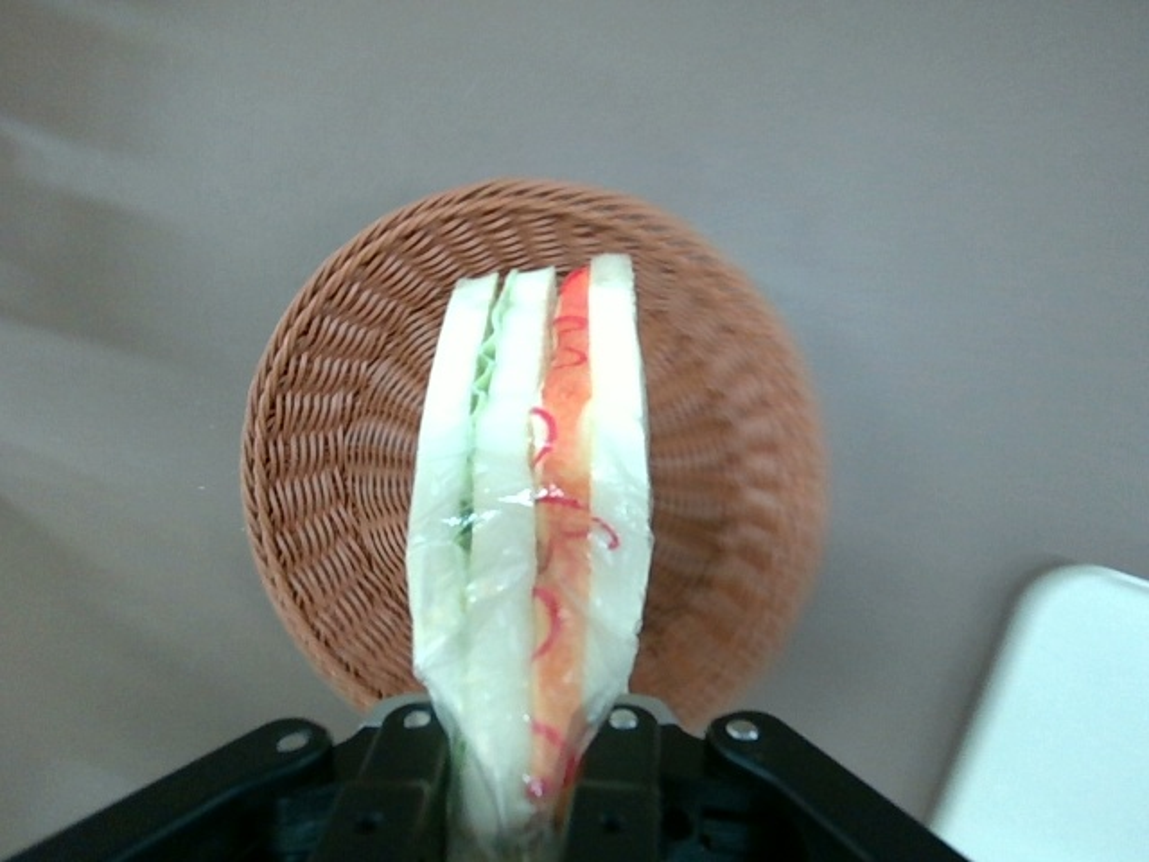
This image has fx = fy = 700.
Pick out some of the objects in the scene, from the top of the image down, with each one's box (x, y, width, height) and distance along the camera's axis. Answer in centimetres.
brown wicker basket: [242, 180, 582, 547], 38.9 cm
white plastic tray: [934, 566, 215, 296], 36.2 cm

